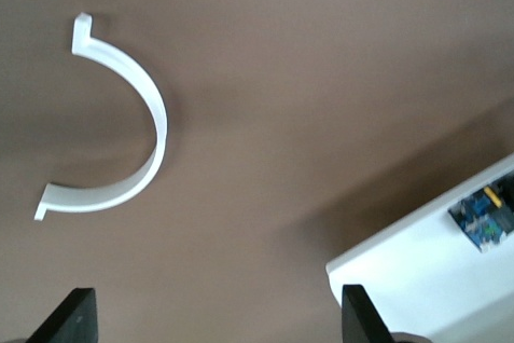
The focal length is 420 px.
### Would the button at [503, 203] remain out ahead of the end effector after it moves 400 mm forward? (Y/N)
N

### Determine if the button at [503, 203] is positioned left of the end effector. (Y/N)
N

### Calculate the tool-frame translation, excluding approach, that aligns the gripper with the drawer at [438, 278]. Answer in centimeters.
right 20, down 10

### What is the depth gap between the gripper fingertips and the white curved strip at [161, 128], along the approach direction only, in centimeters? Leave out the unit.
20

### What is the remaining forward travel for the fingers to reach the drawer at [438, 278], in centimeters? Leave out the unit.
25

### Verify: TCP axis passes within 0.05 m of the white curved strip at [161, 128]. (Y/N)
N

